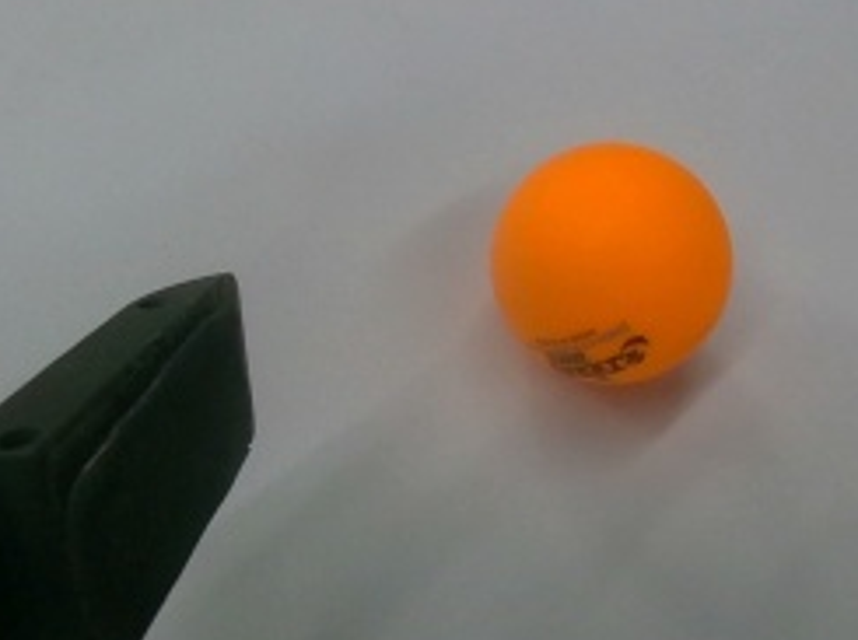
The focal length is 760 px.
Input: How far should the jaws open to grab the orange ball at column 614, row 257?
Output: approx. 0.036 m
